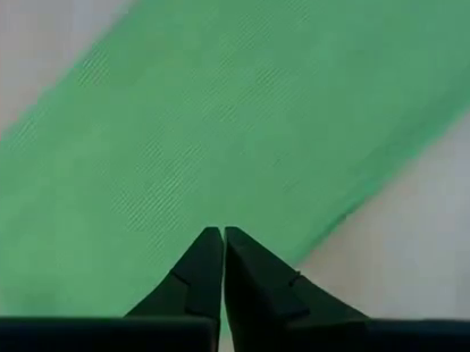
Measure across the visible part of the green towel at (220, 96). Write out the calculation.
Actual size ≈ 16.0 cm
Edge pixels: (137, 3), (335, 225)
Size in pixels = √((335 − 137)² + (225 − 3)²) = 297 px
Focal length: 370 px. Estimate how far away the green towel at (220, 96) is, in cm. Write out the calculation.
Distance = focal length × actual size / size in pixels = 370 × 16.0 / 297 = 19.9 cm
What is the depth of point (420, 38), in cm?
18.4
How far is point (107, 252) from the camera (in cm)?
19.0
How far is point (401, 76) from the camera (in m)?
0.183
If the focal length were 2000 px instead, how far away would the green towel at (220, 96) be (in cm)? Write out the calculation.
Distance = focal length × actual size / size in pixels = 2000 × 16.0 / 297 = 107.7 cm
